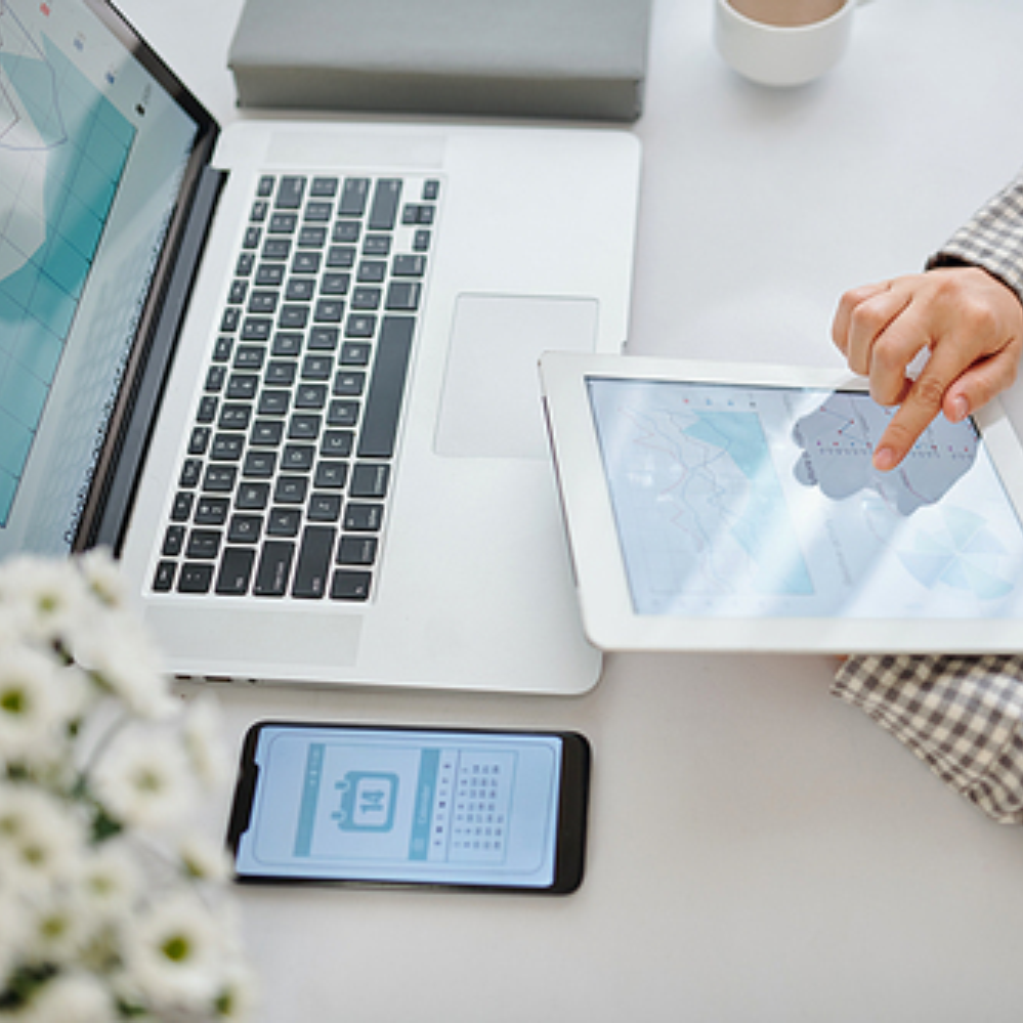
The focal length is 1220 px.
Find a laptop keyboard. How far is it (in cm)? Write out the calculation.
Pixel: (302, 394)
Endpoints: (250, 594), (360, 179)
Span in pixels = √((360 - 250)² + (594 - 179)²) = 429 px
Actual span ≈ 24.8 cm
Distance = focal length · actual span / span in pixels = 1220 · 24.8 / 429 = 70.5 cm
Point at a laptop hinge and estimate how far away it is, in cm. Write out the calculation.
Pixel: (148, 376)
Endpoints: (96, 545), (213, 170)
Span in pixels = √((213 - 96)² + (545 - 170)²) = 393 px
Actual span ≈ 22.0 cm
Distance = focal length · actual span / span in pixels = 1220 · 22.0 / 393 = 68.3 cm
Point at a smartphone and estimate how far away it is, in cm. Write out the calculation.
Pixel: (413, 806)
Endpoints: (235, 803), (585, 812)
Span in pixels = √((585 - 235)² + (812 - 803)²) = 350 px
Actual span ≈ 17.1 cm
Distance = focal length · actual span / span in pixels = 1220 · 17.1 / 350 = 59.6 cm
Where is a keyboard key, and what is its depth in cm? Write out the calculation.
Pixel: (388, 388)
Endpoints: (373, 456), (400, 317)
Span in pixels = √((400 - 373)² + (456 - 317)²) = 142 px
Actual span ≈ 8.2 cm
Distance = focal length · actual span / span in pixels = 1220 · 8.2 / 142 = 70.5 cm
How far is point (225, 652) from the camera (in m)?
0.625
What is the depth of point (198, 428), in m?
0.693
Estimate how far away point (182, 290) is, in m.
0.738
